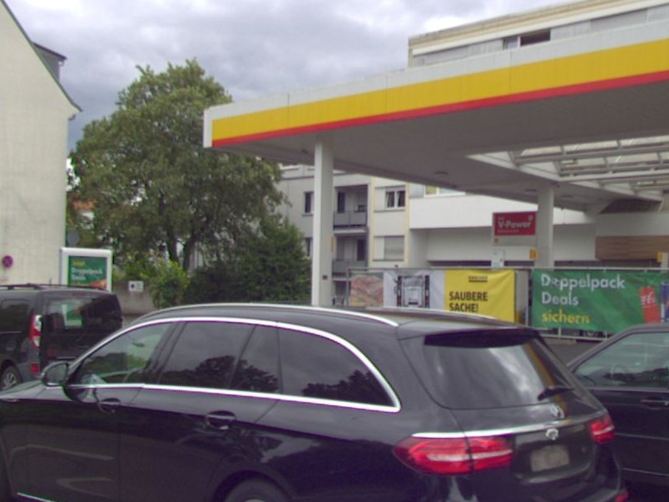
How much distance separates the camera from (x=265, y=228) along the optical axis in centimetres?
4476

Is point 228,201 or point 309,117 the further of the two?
point 228,201

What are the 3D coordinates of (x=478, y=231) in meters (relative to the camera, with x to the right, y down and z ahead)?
(6.66, -0.84, 38.13)

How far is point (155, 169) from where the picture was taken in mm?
40960

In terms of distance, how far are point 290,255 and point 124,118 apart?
35.1ft

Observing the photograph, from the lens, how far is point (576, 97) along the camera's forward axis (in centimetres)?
1451

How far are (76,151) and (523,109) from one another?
107 ft

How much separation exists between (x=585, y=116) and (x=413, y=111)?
3.61 meters

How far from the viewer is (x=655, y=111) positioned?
50.5ft

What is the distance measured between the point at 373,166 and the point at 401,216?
22.0m

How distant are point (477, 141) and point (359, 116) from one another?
426cm

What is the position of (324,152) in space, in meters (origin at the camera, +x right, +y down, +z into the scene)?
(-0.23, -2.47, 21.64)

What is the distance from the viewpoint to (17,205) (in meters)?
38.9

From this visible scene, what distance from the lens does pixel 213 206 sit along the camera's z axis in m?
42.5

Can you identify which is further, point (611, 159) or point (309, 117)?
point (611, 159)

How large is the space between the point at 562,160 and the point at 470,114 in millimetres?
5603

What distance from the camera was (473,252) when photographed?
125ft

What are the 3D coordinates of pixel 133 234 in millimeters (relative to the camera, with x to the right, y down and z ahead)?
(-9482, -762, 39995)

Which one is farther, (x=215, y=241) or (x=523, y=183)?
(x=215, y=241)

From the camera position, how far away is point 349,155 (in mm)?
21776

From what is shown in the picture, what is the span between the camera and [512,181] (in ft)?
81.7

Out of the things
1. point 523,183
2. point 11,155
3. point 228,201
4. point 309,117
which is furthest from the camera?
point 228,201

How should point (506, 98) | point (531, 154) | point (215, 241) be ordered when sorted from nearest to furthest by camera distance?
point (506, 98) → point (531, 154) → point (215, 241)
